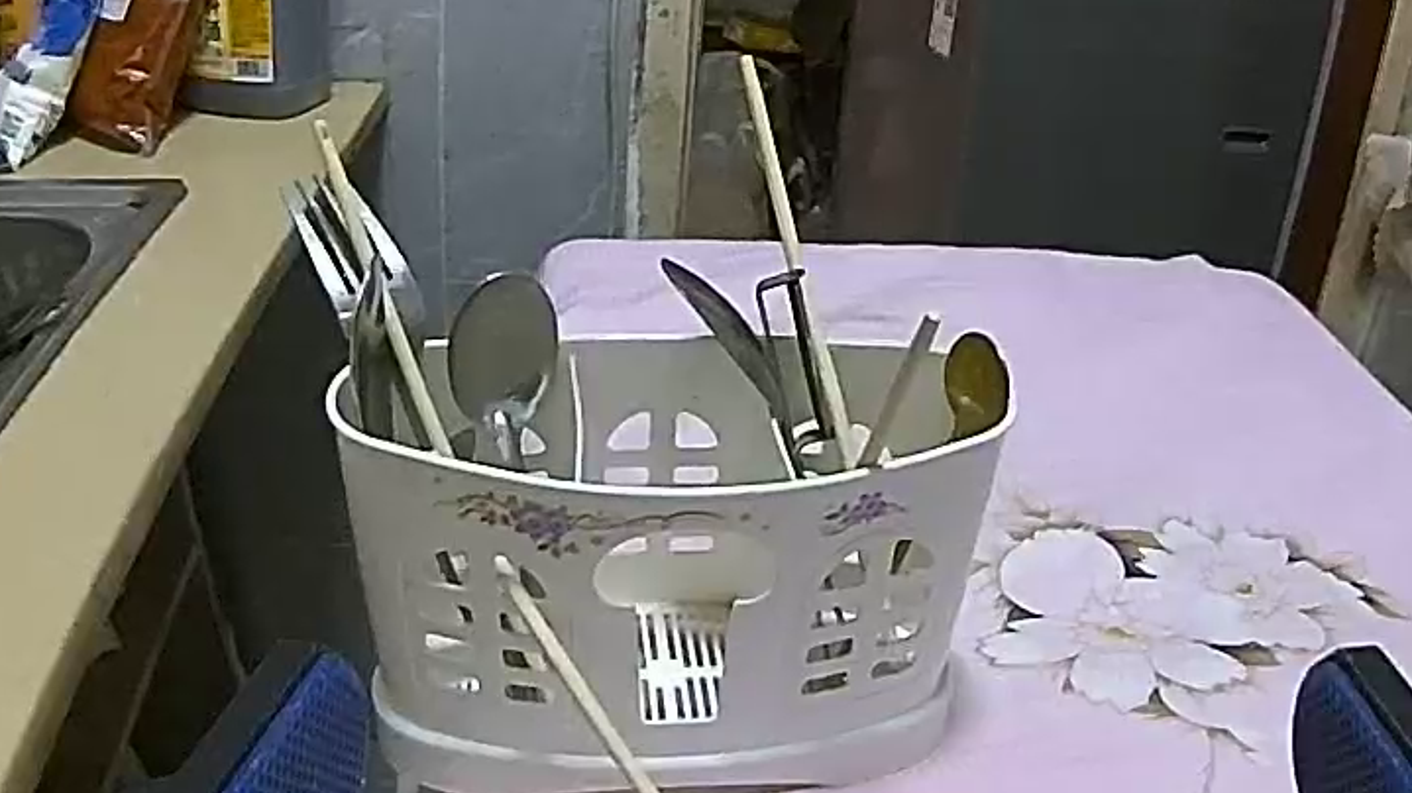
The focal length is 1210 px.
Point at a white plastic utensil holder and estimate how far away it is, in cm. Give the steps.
Position in the image: (757, 623)
Edges: (363, 573), (970, 553)
Size in pixels = sqrt((970 - 363)**2 + (573 - 553)**2) = 607 px
Actual size ~ 17.0 cm
Depth = focal length * actual size / size in pixels = 1210 * 17.0 / 607 = 33.9 cm
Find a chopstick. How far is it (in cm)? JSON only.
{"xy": [823, 366], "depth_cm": 35.6}
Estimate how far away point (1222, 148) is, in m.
1.480
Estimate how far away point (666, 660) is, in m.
0.320
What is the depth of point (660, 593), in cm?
30.7
